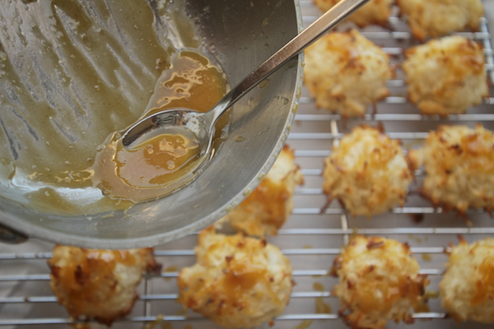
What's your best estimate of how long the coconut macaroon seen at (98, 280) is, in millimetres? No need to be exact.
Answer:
48 mm
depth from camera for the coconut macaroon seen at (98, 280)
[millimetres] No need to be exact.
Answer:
249 mm
